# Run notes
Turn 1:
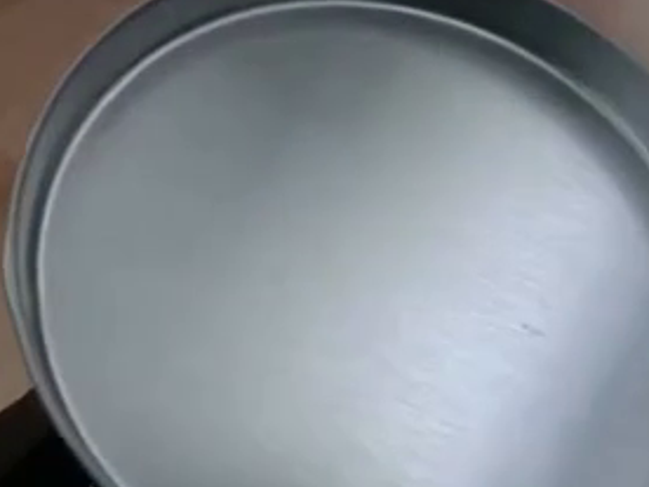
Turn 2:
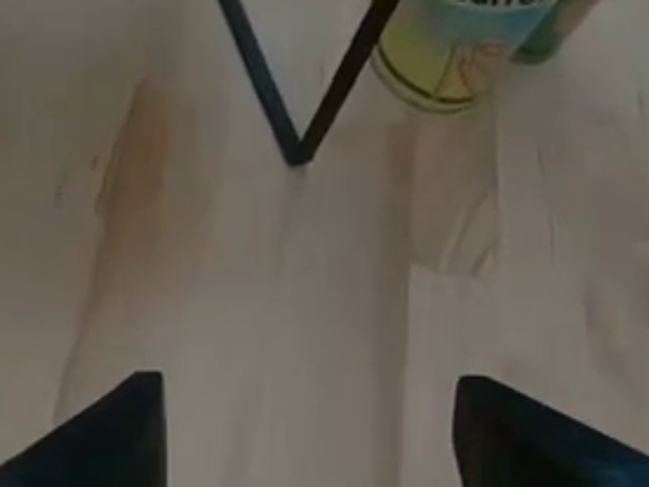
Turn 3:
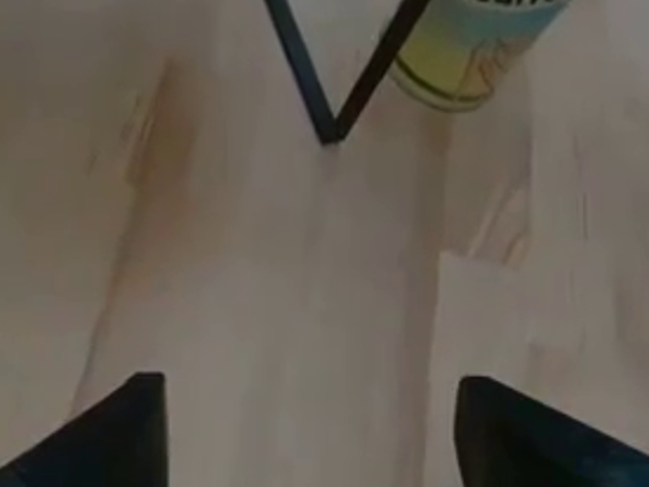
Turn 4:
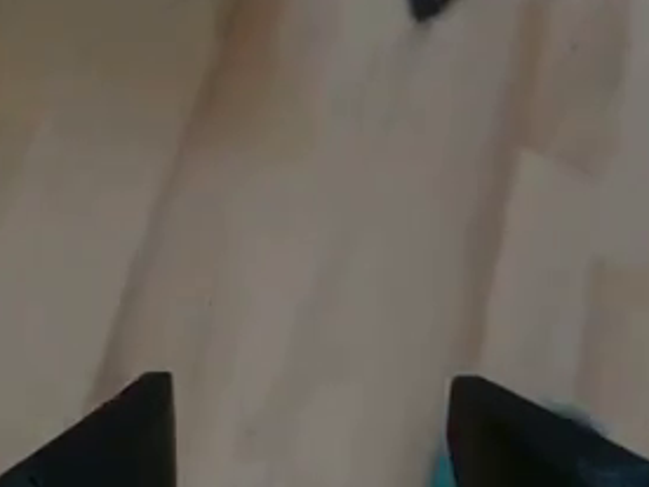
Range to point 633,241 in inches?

14.0 in

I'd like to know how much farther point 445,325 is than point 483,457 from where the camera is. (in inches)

8.3 in

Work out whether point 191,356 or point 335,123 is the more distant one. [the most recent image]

Point 335,123

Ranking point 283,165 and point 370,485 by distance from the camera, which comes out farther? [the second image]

Point 283,165

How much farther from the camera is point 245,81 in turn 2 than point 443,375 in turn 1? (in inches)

12.1 in

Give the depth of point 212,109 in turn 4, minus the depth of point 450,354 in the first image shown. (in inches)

8.8 in

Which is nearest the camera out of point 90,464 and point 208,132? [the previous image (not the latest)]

Point 90,464

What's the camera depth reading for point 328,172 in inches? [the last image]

12.0 in

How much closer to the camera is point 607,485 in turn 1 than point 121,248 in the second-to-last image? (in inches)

9.4 in

